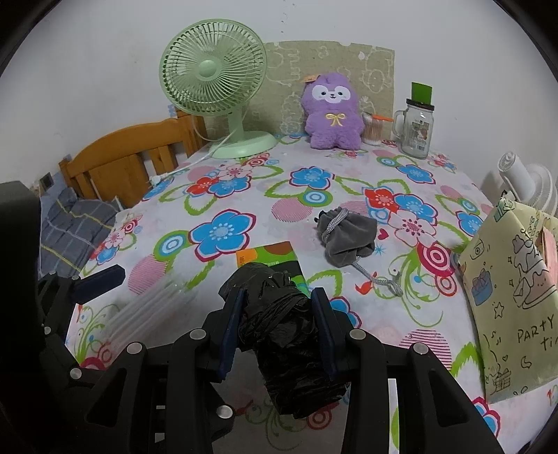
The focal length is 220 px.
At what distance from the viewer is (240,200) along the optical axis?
309mm

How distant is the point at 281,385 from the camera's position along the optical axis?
89 mm

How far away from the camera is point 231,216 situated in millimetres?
283

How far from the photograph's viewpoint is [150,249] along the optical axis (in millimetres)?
246

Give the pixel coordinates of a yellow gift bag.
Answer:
(505,297)

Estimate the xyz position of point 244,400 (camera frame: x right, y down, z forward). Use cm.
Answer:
(-2.3, 11.3, 12.0)

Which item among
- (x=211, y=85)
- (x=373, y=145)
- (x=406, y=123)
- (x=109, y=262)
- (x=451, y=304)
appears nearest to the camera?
(x=451, y=304)

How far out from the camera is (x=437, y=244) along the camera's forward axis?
20.8cm

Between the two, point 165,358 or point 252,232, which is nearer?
point 165,358

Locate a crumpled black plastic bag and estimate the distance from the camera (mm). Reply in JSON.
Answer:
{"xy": [279, 335], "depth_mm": 96}

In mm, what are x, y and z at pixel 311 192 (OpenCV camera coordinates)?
(50, -70, 310)

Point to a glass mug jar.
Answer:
[414,129]

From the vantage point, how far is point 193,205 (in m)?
0.314

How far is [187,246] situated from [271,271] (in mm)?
150

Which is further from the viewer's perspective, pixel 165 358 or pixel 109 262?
pixel 109 262

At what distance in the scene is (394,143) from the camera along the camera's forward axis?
1.604ft

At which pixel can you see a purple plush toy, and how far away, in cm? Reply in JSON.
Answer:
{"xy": [331, 111], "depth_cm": 40.4}

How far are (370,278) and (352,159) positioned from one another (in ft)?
0.987

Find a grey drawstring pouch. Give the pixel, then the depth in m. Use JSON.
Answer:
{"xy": [348, 234], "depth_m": 0.192}

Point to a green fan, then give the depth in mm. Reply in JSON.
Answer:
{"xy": [212, 80], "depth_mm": 302}

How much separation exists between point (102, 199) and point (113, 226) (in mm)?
267

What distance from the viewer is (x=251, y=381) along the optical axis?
131 millimetres

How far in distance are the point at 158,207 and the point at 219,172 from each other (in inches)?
5.47
